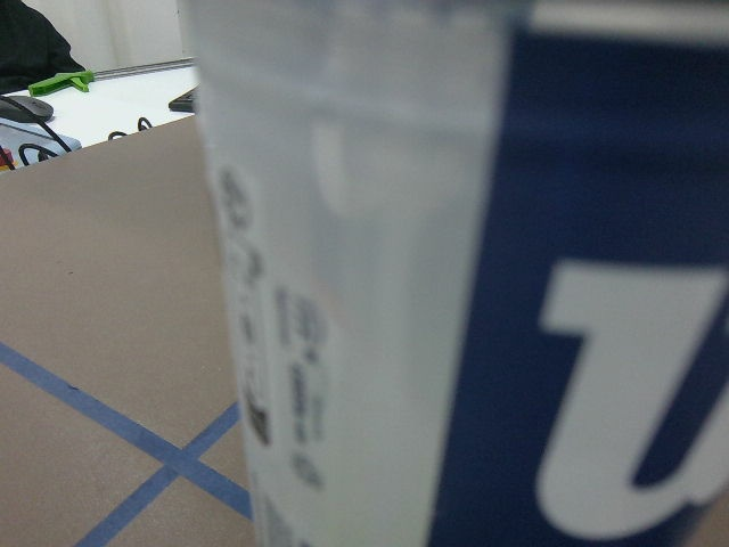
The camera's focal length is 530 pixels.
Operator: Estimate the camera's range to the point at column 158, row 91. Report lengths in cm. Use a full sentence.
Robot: Measured from the camera, the point at column 158, row 91 is 117.0 centimetres away.
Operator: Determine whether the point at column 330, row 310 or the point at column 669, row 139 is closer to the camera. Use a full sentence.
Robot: Of the point at column 330, row 310 and the point at column 669, row 139, the lower depth value goes to the point at column 669, row 139.
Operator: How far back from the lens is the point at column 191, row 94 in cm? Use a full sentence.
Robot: The depth of the point at column 191, row 94 is 112.2 centimetres.
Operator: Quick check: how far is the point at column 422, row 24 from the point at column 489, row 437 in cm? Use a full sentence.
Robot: Measured point to point, the point at column 422, row 24 and the point at column 489, row 437 are 8.0 centimetres apart.
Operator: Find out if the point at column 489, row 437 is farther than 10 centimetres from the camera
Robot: No
